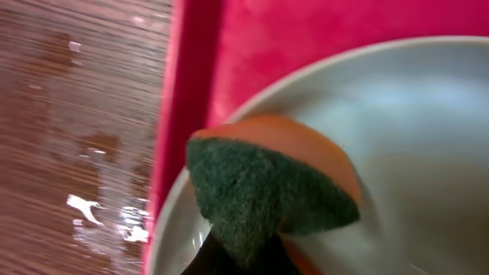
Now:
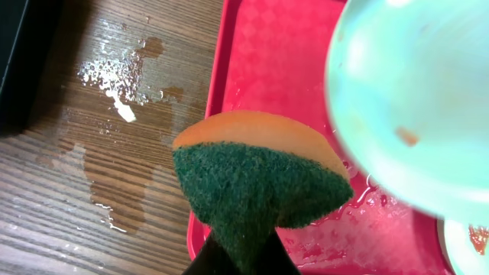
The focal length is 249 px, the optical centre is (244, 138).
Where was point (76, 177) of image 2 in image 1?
out of view
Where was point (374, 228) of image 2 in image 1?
out of view
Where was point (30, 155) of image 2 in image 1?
out of view
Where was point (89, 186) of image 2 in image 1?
out of view
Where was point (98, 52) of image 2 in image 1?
out of view
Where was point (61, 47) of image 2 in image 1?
out of view
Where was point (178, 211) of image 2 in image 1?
out of view
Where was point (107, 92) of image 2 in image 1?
out of view
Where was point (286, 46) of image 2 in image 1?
[353, 28]
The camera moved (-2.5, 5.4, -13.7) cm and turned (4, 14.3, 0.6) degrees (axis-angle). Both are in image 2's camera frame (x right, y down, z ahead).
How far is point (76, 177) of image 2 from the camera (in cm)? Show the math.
Match in image 1: out of view, so can't triangulate
Depth ~ 21.9 cm
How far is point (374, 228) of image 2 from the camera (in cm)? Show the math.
Match in image 1: out of view, so can't triangulate
Depth ~ 25.0 cm
